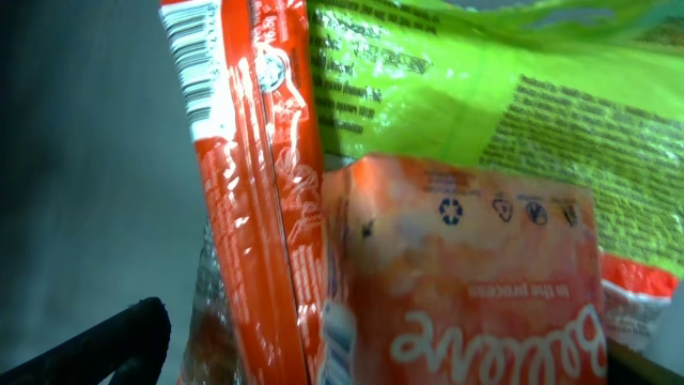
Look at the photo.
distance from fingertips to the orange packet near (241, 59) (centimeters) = 6.9
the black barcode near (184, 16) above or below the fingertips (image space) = above
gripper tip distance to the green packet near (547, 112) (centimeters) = 8.0
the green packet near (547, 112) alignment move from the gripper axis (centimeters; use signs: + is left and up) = [-5.7, 5.1]
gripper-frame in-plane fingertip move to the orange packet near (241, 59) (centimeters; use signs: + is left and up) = [2.1, 6.5]
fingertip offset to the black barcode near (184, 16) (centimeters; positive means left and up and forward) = [3.4, 7.4, 1.4]
